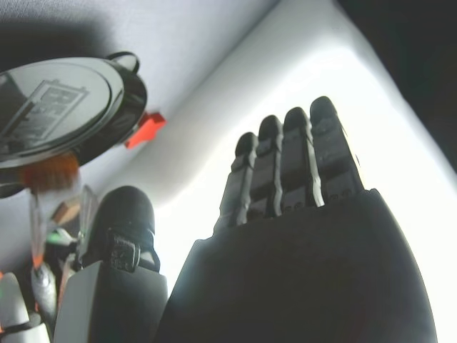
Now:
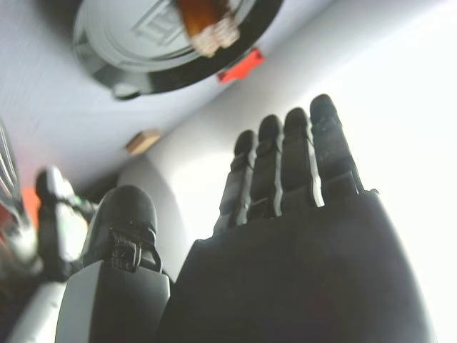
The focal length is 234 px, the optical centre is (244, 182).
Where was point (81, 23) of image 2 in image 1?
out of view
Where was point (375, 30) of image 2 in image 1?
[258, 84]
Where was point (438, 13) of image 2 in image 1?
[306, 64]
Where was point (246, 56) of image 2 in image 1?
[141, 126]
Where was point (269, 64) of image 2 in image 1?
[177, 122]
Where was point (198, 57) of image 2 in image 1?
[88, 138]
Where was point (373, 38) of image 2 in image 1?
[259, 91]
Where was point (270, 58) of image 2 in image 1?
[178, 117]
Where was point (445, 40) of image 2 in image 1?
[317, 85]
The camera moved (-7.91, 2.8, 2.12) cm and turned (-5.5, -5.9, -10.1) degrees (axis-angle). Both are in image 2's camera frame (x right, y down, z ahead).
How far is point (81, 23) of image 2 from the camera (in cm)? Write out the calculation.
Match in image 1: out of view, so can't triangulate
Depth by eye ≈ 12.0 cm
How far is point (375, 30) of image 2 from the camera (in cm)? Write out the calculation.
Match in image 1: (258, 84)
Lens distortion: small
Corrected for the turn = (258, 84) rotated by (5.5, 5.9, 10.1) degrees = (304, 61)
Shift in x = 304 - 375 = -71 px
Pixels from centre = 304 - 244 = 60 px
Depth = (focal length · move right - pixels from centre · move ahead) / shift = (234 · (-7.91) - 60 · 2.12) / (-71) = (-1850.94 - 127.2) / (-71) = -1978.14 / (-71) = 27.9 cm
